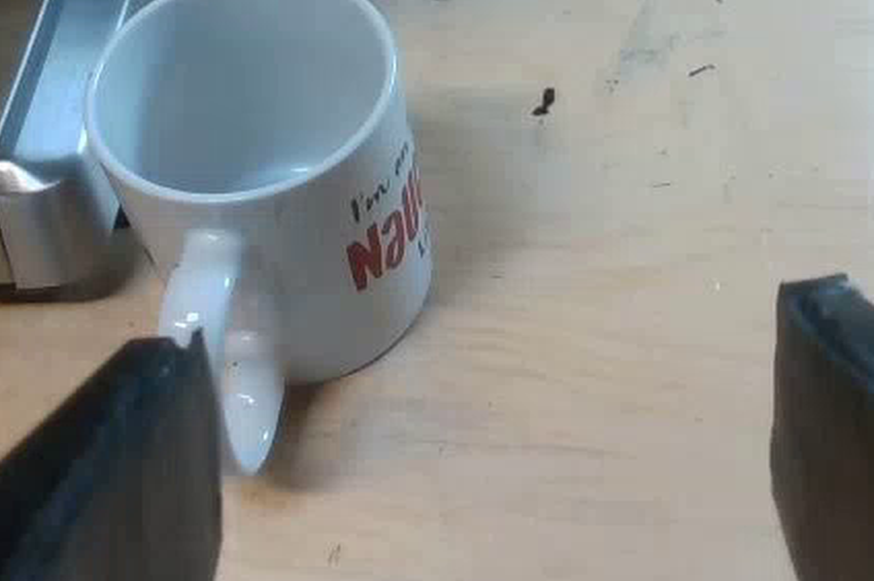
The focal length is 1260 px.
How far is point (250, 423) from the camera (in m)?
0.338
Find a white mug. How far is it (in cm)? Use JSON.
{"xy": [254, 143], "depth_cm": 39.7}
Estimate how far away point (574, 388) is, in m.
0.366
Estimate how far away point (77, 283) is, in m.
0.403
